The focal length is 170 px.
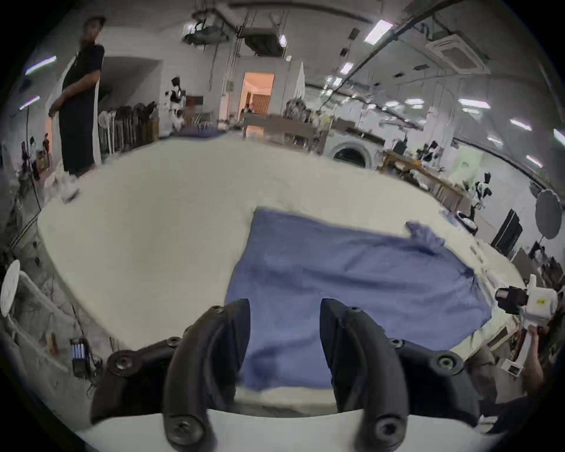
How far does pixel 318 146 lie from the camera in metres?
1.59

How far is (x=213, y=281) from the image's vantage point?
21.4cm

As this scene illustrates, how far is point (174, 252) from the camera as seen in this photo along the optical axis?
0.23 m

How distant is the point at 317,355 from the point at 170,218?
0.34 meters

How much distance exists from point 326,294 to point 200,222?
255mm

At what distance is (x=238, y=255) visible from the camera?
25.7 centimetres

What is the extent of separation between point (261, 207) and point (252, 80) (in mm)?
7083

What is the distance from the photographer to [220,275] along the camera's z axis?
224 millimetres

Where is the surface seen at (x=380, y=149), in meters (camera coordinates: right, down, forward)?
(0.976, -0.772, 1.381)

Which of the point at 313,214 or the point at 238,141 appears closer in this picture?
the point at 313,214

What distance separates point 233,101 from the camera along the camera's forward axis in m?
5.03

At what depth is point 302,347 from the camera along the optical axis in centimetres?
17.1

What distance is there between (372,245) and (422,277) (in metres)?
0.15

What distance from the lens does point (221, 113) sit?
488.0cm

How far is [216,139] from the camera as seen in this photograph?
0.90m

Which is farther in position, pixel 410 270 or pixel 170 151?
pixel 170 151

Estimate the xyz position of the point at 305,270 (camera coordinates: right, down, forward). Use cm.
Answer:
(3.5, 7.0, 25.8)

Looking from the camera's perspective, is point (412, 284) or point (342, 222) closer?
point (412, 284)

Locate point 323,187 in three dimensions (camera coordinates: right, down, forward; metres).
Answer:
(0.139, -0.132, 0.552)

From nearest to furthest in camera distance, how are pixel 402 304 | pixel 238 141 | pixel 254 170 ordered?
pixel 402 304, pixel 254 170, pixel 238 141

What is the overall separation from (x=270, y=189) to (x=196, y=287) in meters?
0.32

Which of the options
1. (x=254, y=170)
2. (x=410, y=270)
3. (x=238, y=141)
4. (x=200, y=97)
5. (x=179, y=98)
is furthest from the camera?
(x=200, y=97)

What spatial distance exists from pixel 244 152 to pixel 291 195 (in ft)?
1.44
